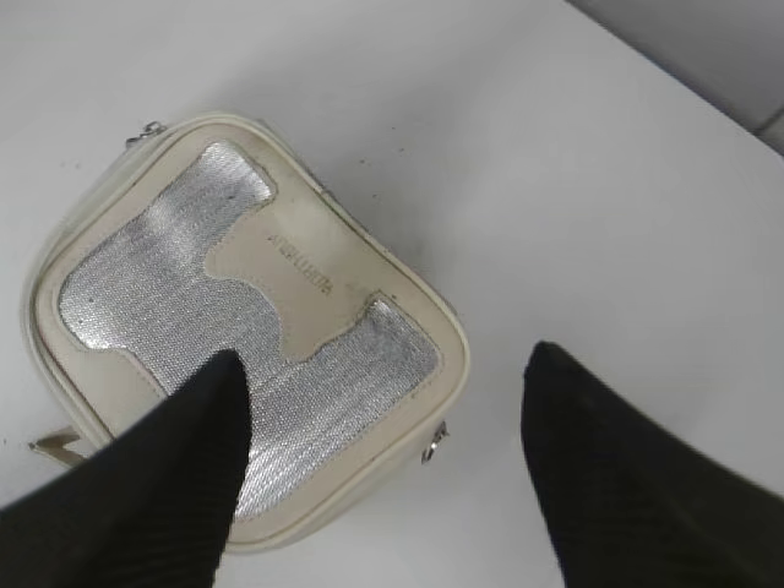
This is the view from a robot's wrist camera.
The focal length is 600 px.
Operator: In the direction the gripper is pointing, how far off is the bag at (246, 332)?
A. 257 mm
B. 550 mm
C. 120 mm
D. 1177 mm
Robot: C
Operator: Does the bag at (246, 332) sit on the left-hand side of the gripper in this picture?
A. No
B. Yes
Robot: B
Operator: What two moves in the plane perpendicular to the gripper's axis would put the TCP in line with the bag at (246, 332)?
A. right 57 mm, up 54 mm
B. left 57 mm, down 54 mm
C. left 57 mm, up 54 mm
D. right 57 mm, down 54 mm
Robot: B
